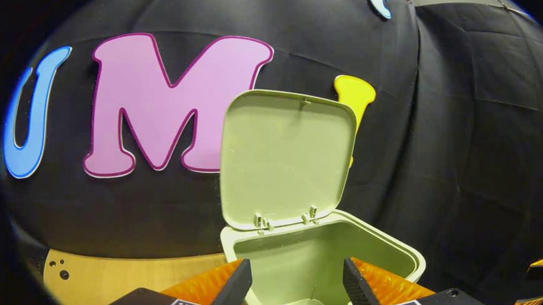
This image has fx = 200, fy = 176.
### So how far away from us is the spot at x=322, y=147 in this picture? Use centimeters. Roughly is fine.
25

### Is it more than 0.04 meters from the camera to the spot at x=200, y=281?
yes

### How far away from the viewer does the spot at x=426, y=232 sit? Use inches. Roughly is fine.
20

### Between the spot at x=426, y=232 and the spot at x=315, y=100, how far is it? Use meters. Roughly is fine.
0.68

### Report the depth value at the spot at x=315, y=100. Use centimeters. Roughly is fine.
23

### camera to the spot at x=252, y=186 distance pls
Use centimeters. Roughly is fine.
23

